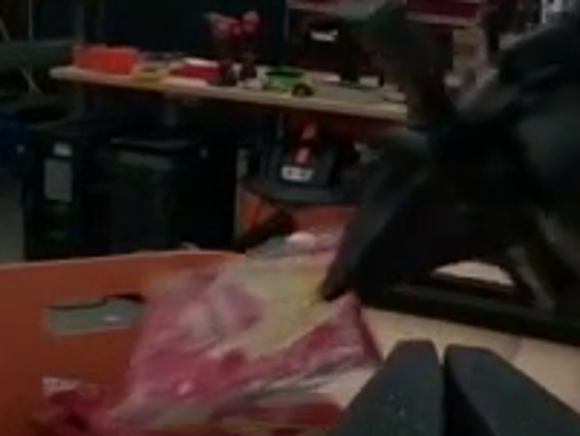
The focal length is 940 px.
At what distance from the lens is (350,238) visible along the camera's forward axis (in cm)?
41.8

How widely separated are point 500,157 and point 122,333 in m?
0.254

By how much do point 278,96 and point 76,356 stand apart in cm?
252.1

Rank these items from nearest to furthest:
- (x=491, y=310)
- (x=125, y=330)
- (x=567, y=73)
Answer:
(x=567, y=73) → (x=125, y=330) → (x=491, y=310)

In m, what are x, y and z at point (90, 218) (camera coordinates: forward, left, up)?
(3.156, 0.651, -0.001)

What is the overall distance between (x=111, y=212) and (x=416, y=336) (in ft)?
8.054

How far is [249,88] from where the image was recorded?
314.0 cm

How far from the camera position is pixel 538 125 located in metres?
0.386

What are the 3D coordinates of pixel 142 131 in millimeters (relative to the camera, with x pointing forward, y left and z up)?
(3264, 497, 296)

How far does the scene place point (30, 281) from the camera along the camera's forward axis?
50.6 centimetres

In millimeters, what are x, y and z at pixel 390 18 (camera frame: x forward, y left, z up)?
(360, -40, 77)

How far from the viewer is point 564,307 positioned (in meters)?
0.435

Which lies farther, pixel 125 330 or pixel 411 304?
pixel 411 304

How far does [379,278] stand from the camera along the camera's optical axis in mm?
414

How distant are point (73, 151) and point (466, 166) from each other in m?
2.893

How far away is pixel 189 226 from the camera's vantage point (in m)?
3.078

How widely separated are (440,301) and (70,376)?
376mm

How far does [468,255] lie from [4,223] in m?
3.603

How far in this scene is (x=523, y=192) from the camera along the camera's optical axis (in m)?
0.389

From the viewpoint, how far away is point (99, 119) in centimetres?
339.6

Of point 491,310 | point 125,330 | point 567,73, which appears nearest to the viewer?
point 567,73

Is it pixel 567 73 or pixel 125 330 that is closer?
pixel 567 73
